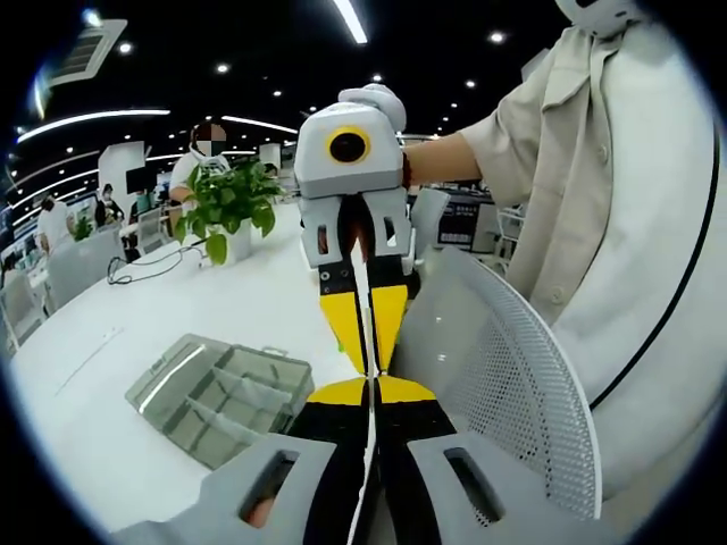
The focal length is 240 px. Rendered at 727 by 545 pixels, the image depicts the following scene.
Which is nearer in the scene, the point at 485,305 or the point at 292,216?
the point at 485,305

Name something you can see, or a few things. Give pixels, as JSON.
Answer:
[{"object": "thin clear divider", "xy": [366, 470]}]

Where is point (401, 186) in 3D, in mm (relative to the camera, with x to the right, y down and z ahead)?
(24, -65, 174)

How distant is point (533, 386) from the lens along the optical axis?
4.69 inches

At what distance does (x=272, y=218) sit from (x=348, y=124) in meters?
0.619

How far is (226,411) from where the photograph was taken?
0.693 feet

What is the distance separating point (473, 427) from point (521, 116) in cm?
36.2

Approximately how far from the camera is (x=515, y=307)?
0.565 ft

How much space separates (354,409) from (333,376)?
23.2cm

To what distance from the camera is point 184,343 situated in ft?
0.898

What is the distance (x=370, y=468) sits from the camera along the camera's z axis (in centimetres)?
17.3

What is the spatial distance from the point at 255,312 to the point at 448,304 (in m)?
0.344

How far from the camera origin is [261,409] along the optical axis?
8.88 inches

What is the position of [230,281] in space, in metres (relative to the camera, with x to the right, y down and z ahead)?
(-0.357, 0.024, 0.539)

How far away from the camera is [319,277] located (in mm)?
143

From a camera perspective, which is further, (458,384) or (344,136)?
(458,384)

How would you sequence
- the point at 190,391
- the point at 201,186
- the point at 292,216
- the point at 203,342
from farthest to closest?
1. the point at 292,216
2. the point at 201,186
3. the point at 203,342
4. the point at 190,391

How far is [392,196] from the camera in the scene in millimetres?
170
